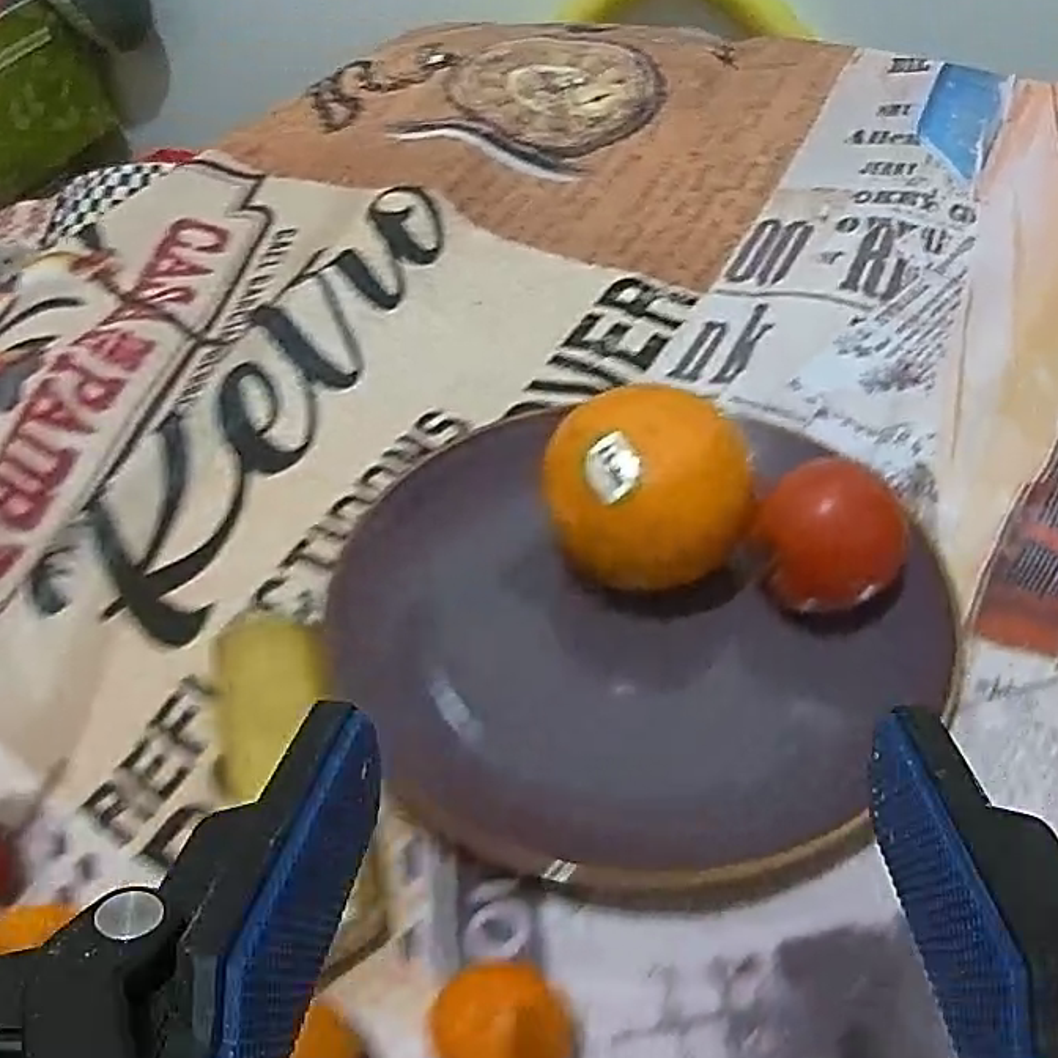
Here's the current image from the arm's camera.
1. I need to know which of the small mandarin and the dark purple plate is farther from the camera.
The dark purple plate.
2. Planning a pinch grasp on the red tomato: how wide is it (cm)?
Approx. 4.8 cm.
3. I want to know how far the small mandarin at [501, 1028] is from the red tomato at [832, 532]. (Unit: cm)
Approx. 16.8 cm.
